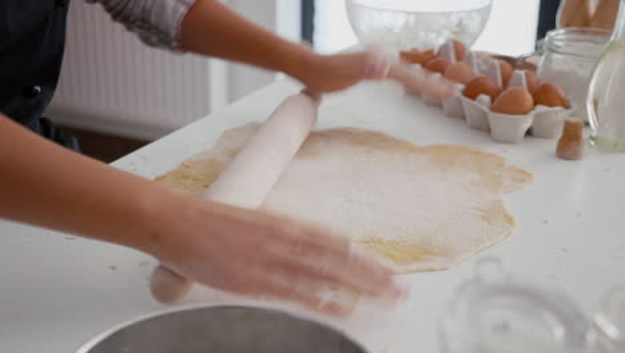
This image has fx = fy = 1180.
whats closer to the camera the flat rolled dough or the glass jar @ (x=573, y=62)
The flat rolled dough
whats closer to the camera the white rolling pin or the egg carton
The white rolling pin
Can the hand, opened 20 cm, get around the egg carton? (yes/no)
Yes
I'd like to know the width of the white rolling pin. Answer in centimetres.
5 cm
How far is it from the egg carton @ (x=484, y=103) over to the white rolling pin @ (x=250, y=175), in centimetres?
40 cm
